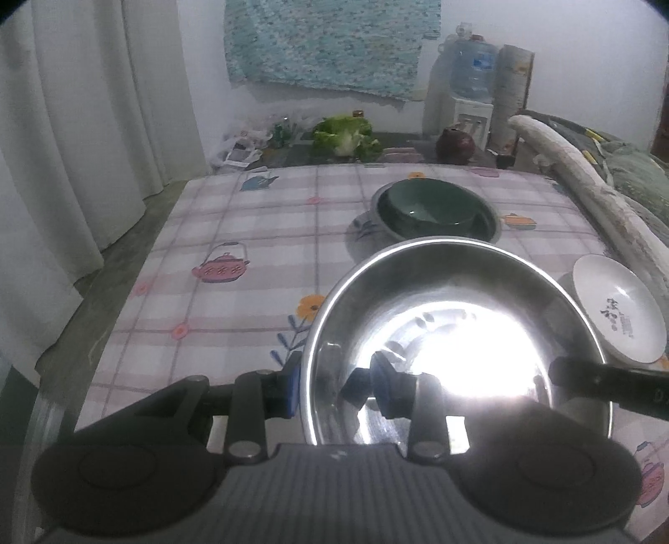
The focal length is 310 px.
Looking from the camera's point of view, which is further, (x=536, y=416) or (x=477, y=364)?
(x=477, y=364)

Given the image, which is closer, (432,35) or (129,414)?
(129,414)

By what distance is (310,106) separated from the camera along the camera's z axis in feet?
6.09

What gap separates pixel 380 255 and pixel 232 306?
212mm

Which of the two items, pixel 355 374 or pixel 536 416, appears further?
pixel 355 374

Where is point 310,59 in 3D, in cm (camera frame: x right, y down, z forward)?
(-16.7, -143.5, 160.4)

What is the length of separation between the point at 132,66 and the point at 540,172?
1805mm

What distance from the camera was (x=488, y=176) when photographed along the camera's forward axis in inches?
21.50

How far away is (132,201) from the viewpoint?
1308 mm

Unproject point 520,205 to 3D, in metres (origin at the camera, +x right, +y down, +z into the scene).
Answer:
(0.326, -0.140, 0.471)

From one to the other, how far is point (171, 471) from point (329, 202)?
454 mm

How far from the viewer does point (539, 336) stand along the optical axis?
179mm

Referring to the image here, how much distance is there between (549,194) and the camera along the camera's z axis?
51.2 cm

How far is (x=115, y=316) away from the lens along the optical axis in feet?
3.05

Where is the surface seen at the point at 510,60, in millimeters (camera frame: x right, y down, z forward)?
(1114, -1436, 1373)

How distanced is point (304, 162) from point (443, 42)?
5.523 feet

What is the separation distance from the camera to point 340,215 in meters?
0.45

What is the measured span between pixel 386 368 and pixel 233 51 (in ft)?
7.30

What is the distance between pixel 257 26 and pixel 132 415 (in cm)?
216.5

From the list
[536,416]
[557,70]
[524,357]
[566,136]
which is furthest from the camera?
[557,70]

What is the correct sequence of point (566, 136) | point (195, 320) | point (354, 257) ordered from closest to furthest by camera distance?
1. point (195, 320)
2. point (354, 257)
3. point (566, 136)

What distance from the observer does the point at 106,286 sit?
103.4cm

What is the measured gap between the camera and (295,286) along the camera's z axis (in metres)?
0.35
